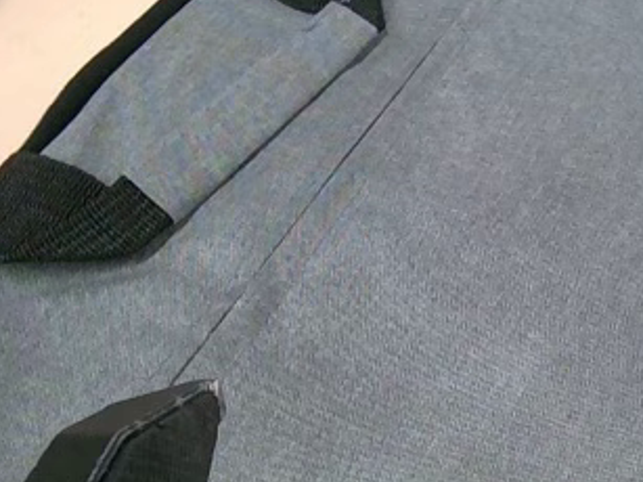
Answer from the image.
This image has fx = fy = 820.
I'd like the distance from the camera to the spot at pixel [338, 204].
24.2 cm.
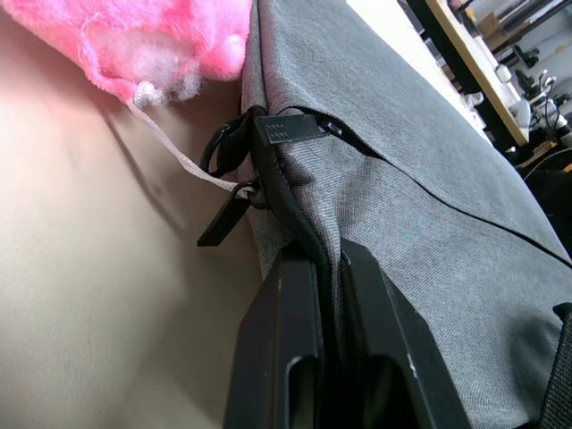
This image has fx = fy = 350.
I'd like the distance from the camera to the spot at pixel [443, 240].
13.7 cm.
